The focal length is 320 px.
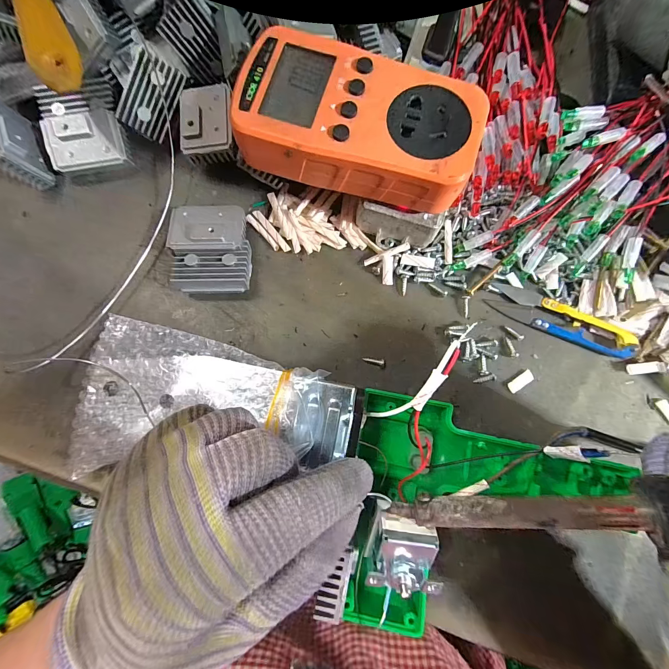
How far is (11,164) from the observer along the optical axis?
0.193 metres

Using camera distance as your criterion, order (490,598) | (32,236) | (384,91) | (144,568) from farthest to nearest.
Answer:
(32,236)
(490,598)
(384,91)
(144,568)

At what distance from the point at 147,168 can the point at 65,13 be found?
0.090m

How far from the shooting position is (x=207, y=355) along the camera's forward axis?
0.602 feet

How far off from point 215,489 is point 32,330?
0.605ft

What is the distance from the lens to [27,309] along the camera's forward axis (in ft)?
0.653

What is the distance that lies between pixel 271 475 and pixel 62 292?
0.193 meters

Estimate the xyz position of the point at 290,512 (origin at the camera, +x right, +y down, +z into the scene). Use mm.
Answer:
(-15, 60, 106)

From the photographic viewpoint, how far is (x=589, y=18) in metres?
0.255

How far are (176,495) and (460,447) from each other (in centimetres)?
15.0

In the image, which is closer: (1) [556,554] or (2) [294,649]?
(2) [294,649]

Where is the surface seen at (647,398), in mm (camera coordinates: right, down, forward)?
(212, 43, 213)

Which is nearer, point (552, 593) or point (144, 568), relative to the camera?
point (144, 568)

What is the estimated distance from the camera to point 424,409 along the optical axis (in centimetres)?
19.3

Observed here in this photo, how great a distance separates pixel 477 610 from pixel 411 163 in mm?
254

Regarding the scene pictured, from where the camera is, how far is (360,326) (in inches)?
8.32

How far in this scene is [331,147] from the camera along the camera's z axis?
15.7 centimetres

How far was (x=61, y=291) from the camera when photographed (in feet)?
0.668

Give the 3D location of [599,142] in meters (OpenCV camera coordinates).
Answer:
(0.166, -0.120, 0.197)

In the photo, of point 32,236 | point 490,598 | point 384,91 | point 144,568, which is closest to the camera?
point 144,568

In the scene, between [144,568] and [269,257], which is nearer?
[144,568]

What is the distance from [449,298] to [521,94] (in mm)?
132

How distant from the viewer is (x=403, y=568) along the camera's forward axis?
0.153 meters
